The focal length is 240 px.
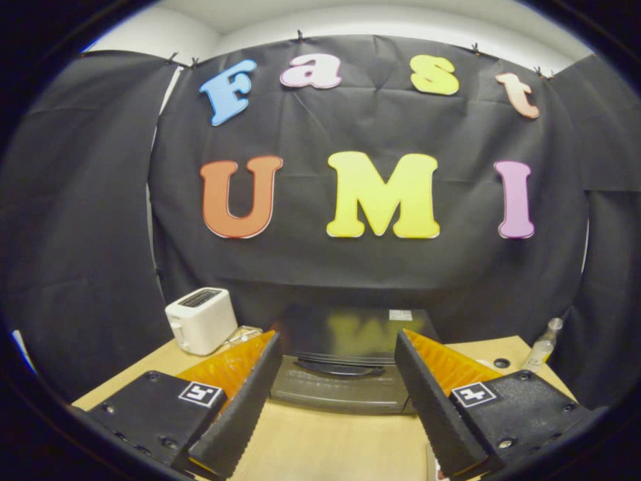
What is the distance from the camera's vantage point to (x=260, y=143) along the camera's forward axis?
2.431ft

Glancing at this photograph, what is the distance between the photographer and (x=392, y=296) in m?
0.696

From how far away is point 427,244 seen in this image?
679 millimetres

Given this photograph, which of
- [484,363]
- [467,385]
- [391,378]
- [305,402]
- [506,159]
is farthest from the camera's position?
[506,159]

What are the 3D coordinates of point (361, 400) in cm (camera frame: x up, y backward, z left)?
(-33.4, -32.5, -6.5)

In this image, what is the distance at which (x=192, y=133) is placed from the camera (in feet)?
2.489

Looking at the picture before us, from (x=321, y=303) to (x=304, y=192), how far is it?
408 mm

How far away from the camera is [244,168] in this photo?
75.6 cm

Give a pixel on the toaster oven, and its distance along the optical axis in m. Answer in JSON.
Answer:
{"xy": [345, 364], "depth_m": 0.309}

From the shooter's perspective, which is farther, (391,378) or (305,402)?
(305,402)

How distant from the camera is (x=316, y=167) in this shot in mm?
724

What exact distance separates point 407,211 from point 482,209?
10.10 inches

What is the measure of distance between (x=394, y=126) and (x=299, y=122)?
320 millimetres

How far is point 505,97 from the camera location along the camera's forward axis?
514mm

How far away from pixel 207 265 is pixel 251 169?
0.423 meters

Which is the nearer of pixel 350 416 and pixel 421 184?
pixel 350 416

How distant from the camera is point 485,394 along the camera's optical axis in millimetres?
50

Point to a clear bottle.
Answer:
(543, 345)

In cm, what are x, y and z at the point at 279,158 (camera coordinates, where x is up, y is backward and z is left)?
(31.2, -73.5, 14.2)

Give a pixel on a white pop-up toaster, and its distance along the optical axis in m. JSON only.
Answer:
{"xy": [201, 319], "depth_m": 0.535}

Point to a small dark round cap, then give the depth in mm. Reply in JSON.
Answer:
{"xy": [501, 362], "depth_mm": 409}
